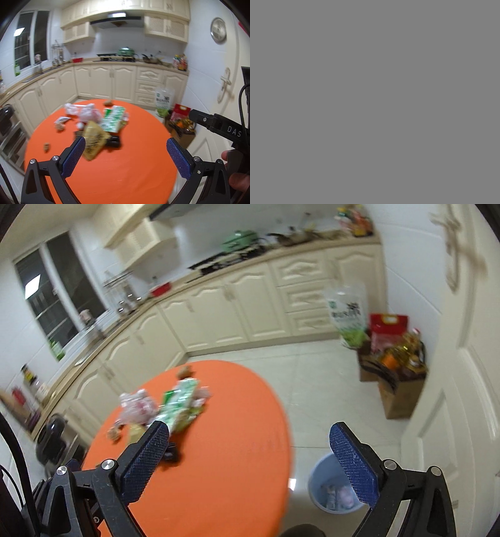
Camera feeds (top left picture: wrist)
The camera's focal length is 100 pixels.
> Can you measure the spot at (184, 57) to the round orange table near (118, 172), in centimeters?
Looks like 177.2 cm.
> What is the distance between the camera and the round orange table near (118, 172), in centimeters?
The depth is 24.2 cm.
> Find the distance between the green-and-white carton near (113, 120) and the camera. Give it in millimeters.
Somewhere near 402 mm.
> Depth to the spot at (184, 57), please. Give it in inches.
Roughly 50.5 in from the viewpoint.
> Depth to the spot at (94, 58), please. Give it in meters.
Somewhere near 1.985 m.
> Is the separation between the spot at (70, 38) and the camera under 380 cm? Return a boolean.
True
